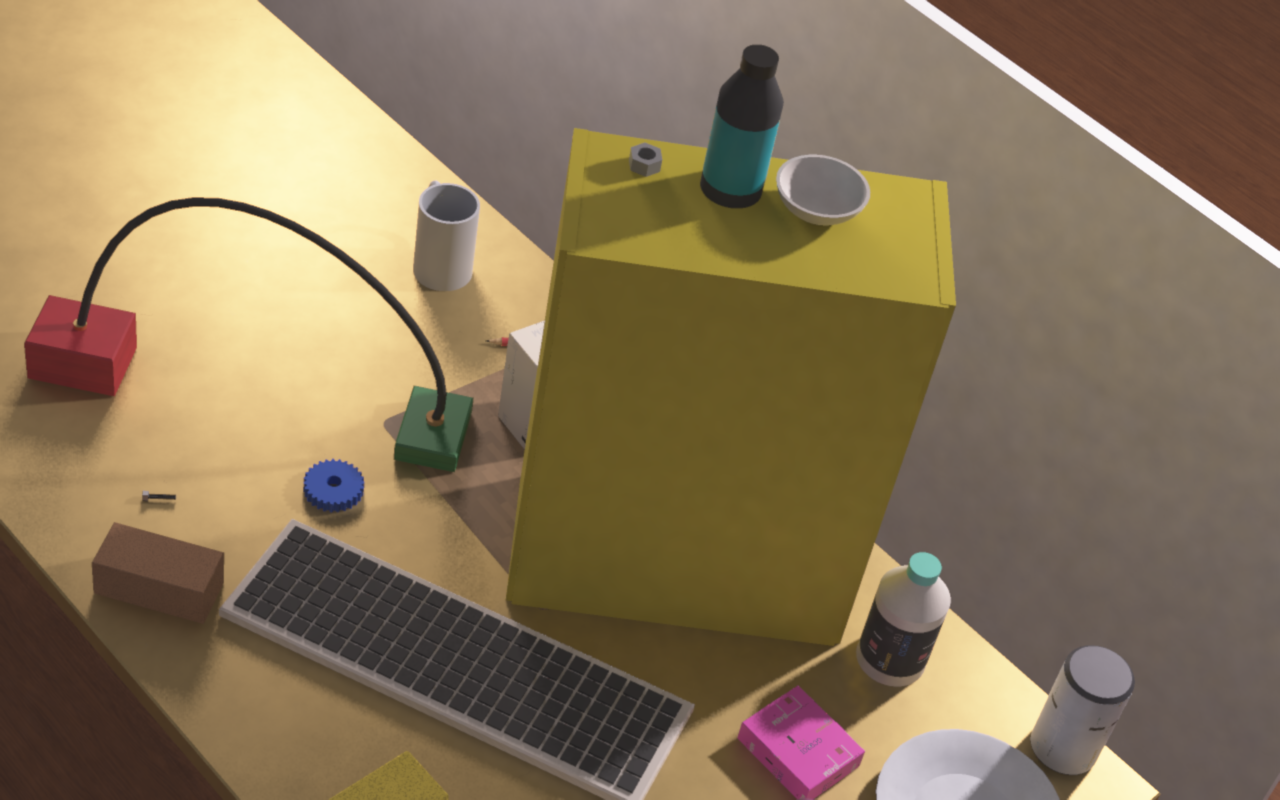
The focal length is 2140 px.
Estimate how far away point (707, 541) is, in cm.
198.3
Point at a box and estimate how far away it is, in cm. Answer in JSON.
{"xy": [800, 744], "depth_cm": 196.6}
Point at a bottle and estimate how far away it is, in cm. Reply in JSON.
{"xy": [743, 131], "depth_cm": 174.7}
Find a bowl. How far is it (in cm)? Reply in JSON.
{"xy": [822, 189], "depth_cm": 183.3}
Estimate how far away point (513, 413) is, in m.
2.199
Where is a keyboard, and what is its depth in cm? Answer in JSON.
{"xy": [460, 663], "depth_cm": 198.6}
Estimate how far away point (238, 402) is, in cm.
219.5
